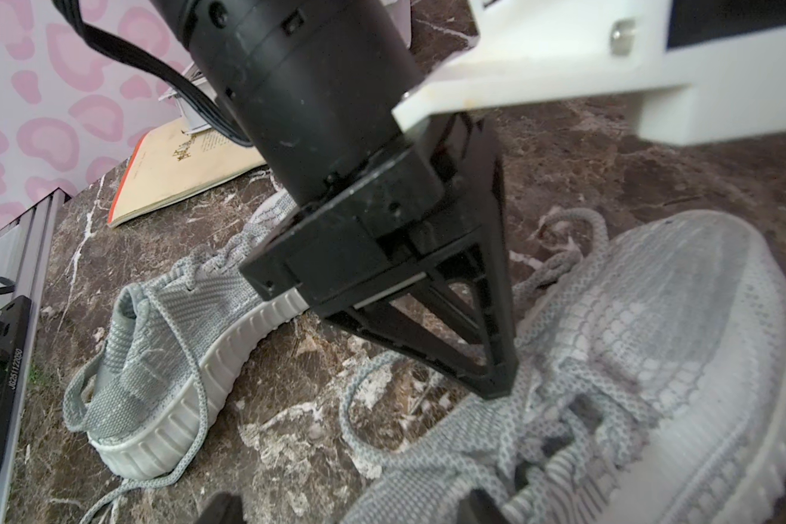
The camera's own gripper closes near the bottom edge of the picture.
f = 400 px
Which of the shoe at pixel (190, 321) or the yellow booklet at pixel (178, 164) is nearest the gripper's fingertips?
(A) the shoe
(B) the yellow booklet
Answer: A
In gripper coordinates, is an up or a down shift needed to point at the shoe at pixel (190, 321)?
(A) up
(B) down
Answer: B
